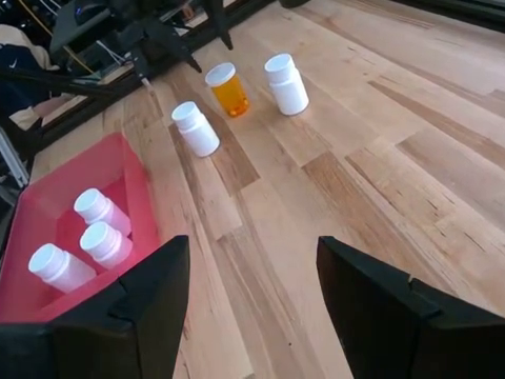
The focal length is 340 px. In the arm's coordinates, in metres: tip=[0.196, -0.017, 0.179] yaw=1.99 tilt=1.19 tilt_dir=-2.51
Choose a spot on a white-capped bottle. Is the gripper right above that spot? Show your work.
White-capped bottle: pixel (106, 243)
Where the gripper would land: below the image
Gap right in the image ≈ -0.212 m
Gap up in the image ≈ 0.146 m
Image right, in the arm's axes = (cos(yaw), sin(yaw)) = (cos(1.99), sin(1.99)) = (-0.407, 0.913)
Image up, in the arm's axes = (-sin(yaw), cos(yaw)) = (-0.913, -0.407)
Move = gap right · image right + gap up · image up = -0.212 · (-0.407, 0.913) + 0.146 · (-0.913, -0.407) = (-0.047, -0.253) m
New position = tip + move = (0.196, -0.017) + (-0.047, -0.253) = (0.149, -0.270) m
Distance to move = √((-0.047)² + (-0.253)²) = 0.257 m
Lined up (within 0.02 m)? 0.257 ≥ 0.02, so no
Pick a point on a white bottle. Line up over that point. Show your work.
White bottle: pixel (286, 83)
Where the gripper would land: below the image
Gap right in the image ≈ 0.003 m
Gap up in the image ≈ 0.328 m
Image right, in the arm's axes = (cos(yaw), sin(yaw)) = (cos(1.99), sin(1.99)) = (-0.407, 0.913)
Image up, in the arm's axes = (-sin(yaw), cos(yaw)) = (-0.913, -0.407)
Move = gap right · image right + gap up · image up = 0.003 · (-0.407, 0.913) + 0.328 · (-0.913, -0.407) = (-0.301, -0.131) m
New position = tip + move = (0.196, -0.017) + (-0.301, -0.131) = (-0.105, -0.148) m
Distance to move = √((-0.301)² + (-0.131)²) = 0.328 m
Lined up before moving (within 0.02 m)? 0.328 ≥ 0.02, so no
